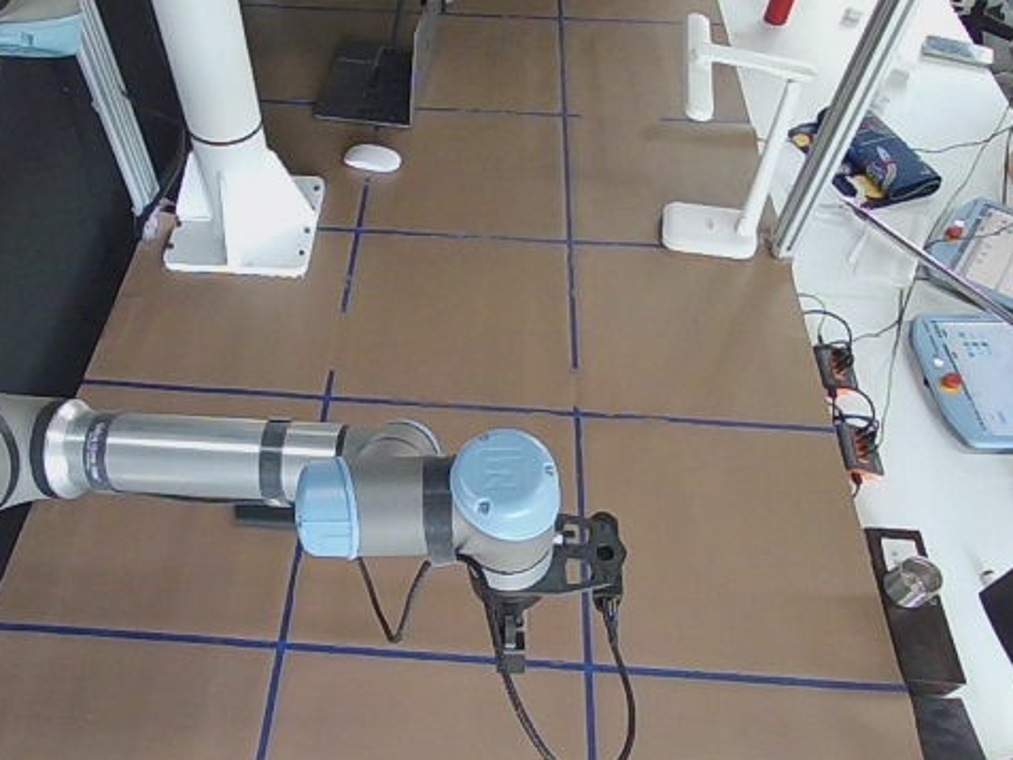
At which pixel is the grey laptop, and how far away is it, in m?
(372, 85), 1.747 m
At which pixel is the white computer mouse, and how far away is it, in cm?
(370, 158), 157.8 cm
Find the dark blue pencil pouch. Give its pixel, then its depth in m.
(880, 164), 1.720 m
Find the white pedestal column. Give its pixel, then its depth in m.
(241, 209), 1.378 m
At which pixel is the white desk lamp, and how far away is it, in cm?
(693, 228), 145.6 cm
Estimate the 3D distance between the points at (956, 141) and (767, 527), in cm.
130.1
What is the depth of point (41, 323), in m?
1.32
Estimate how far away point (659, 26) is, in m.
1.90
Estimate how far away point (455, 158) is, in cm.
162.5
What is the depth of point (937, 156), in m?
1.79
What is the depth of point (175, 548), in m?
1.11
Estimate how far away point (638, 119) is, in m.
1.70
